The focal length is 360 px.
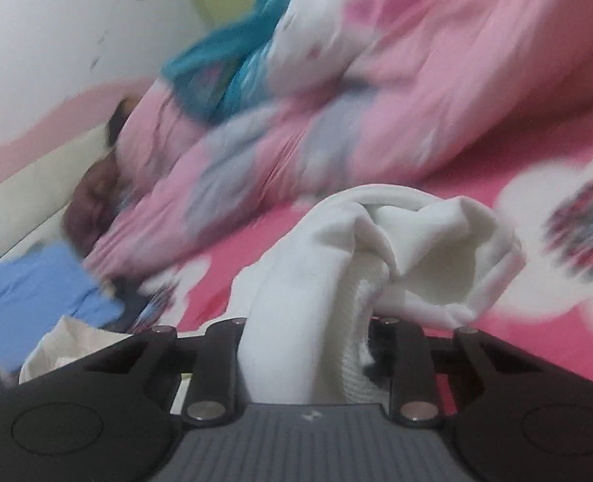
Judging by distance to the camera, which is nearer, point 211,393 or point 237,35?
point 211,393

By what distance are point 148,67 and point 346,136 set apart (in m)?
1.550

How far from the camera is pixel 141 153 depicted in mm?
924

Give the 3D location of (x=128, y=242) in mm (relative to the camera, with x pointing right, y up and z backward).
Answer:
(-323, -6, -643)

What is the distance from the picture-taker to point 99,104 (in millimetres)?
1319

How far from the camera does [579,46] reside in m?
0.240

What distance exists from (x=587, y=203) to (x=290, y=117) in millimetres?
541

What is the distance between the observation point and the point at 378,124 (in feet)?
1.475

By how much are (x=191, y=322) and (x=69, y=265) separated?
35.5 cm

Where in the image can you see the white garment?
[354, 251]

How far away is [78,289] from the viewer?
22.01 inches

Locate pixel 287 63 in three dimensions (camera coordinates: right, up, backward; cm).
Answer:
(-2.0, 32.9, -61.6)

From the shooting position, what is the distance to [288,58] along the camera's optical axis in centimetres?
60.8

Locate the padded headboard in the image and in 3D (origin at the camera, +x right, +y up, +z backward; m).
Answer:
[5, 207], at (-0.941, 0.091, -0.885)

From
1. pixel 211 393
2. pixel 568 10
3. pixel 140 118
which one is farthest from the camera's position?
pixel 140 118

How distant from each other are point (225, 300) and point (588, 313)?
39.2 cm

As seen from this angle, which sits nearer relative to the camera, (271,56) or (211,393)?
(211,393)

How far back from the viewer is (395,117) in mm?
421

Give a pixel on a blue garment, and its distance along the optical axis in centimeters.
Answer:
(39, 295), 51.5 centimeters

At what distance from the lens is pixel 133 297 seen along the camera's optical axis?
588 mm
